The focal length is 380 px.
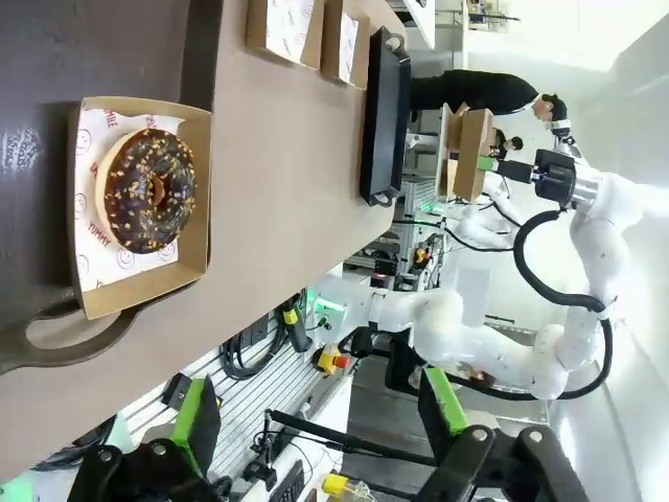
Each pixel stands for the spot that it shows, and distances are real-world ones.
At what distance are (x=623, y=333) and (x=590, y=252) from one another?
8.795 ft

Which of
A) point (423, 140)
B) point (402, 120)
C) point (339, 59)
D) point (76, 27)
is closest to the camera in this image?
point (76, 27)

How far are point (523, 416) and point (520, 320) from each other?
3.643ft

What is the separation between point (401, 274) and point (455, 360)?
172.4 centimetres

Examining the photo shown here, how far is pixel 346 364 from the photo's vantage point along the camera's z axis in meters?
1.136

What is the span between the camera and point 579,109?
328.2 cm

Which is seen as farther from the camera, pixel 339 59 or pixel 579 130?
pixel 579 130

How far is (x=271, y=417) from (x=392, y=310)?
42.8cm

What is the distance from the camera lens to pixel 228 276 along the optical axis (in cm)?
42.5

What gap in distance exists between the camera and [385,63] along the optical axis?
0.736 metres

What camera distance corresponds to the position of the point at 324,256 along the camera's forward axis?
0.688 meters

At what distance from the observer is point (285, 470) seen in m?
0.872

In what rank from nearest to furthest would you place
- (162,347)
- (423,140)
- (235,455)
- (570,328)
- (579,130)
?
(162,347), (570,328), (235,455), (423,140), (579,130)

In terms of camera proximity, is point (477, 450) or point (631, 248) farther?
point (631, 248)

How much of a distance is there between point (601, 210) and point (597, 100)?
3.809 metres

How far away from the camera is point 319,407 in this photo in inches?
43.74

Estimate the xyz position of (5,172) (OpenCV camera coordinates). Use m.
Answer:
(-0.198, -0.053, 0.168)

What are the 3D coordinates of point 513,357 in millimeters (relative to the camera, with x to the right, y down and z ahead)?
(427, 226, 780)

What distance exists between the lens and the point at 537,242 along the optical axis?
3.567 meters

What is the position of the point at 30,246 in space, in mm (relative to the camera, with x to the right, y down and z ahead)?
(-196, -8, 196)

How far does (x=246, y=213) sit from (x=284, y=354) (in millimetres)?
562

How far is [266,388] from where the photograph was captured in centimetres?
84.8
